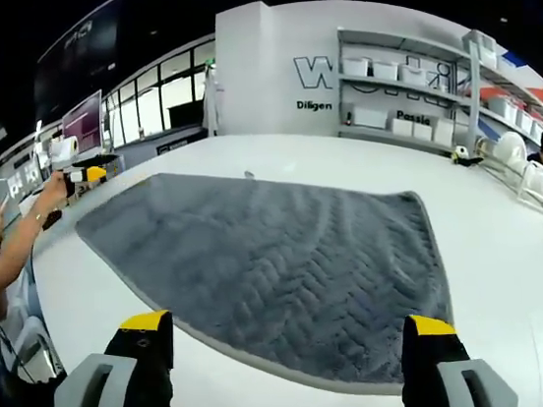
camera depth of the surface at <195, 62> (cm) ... 312
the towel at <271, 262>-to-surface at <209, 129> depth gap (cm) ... 236
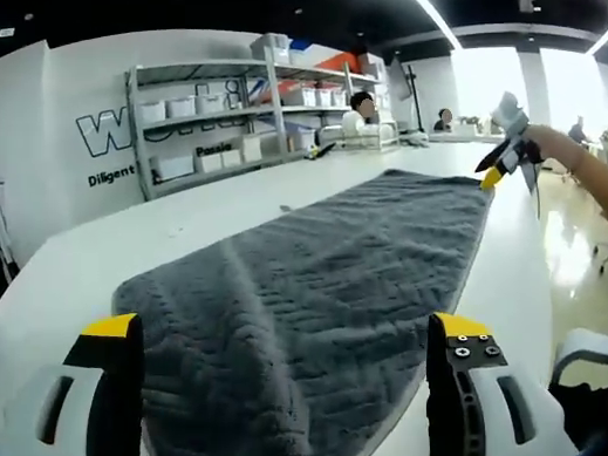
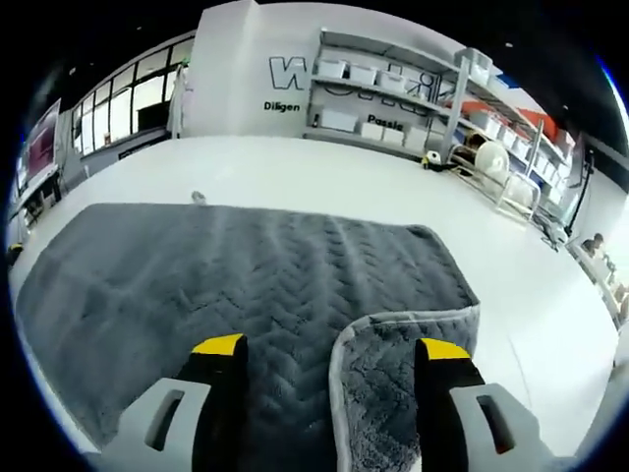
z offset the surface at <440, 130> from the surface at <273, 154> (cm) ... 155
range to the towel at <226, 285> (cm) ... 16
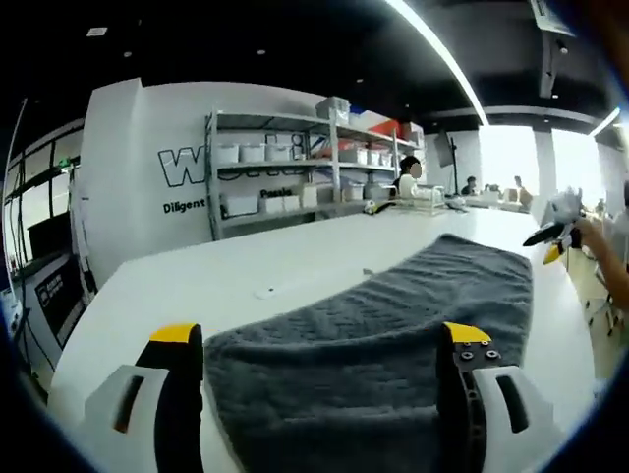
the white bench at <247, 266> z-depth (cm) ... 54
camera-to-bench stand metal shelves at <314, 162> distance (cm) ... 245
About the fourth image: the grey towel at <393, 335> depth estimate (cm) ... 23
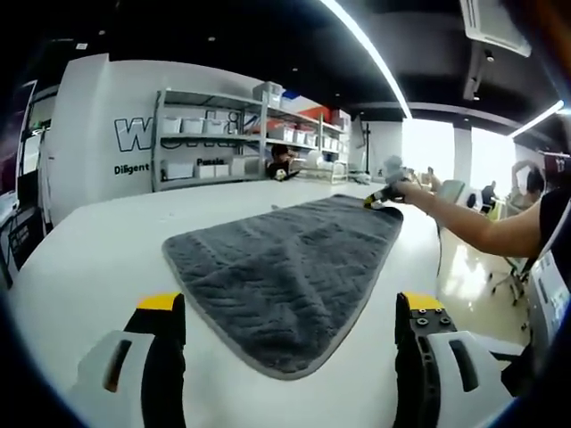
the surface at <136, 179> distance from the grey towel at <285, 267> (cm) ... 267
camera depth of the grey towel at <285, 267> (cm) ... 25
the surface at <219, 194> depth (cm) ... 80
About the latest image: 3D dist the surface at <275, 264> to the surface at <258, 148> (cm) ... 335
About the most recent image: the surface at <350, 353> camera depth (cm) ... 12
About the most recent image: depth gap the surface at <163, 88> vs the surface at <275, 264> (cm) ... 116
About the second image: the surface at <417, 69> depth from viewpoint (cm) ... 496
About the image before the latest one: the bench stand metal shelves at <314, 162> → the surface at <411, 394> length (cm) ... 254
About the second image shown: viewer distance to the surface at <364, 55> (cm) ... 441
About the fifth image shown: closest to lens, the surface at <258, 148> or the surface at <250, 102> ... surface at <250, 102>
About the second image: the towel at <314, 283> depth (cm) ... 25
